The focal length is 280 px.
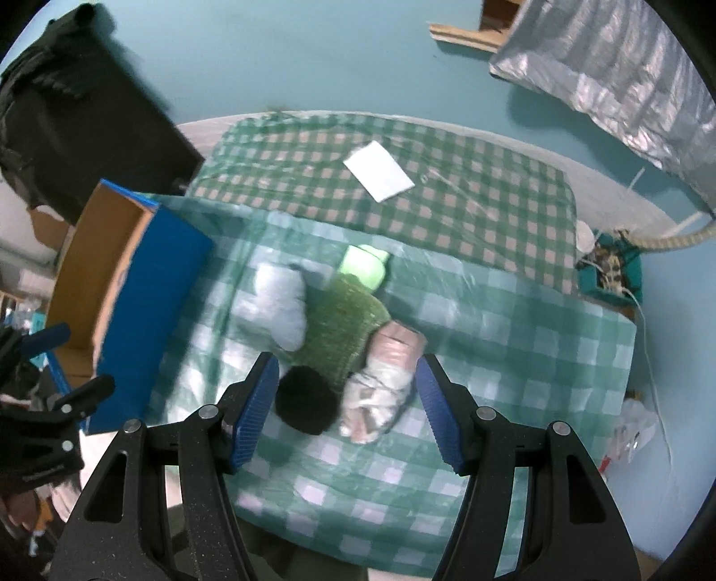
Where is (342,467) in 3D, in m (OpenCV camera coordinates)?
(-0.005, 0.190, 0.251)

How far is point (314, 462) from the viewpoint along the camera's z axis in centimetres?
25.6

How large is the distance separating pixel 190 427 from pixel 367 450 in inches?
9.28

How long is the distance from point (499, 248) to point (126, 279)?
28.70 inches

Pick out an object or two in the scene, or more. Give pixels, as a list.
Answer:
- teal box [609,268]

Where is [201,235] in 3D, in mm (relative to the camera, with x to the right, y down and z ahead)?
(-183, -68, 311)

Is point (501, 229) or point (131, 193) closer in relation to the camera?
point (131, 193)

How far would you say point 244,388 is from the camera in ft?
0.29

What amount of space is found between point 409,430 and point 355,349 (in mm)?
106

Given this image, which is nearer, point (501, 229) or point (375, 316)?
point (375, 316)

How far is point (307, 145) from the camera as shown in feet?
2.53

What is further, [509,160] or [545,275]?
[509,160]

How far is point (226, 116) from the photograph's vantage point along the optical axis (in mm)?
807

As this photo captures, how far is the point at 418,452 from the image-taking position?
0.24 metres

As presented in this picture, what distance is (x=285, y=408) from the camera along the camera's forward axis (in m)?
0.24

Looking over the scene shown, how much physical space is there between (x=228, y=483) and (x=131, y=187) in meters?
1.07

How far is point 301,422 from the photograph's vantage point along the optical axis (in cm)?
24.3

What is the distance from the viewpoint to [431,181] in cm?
67.2
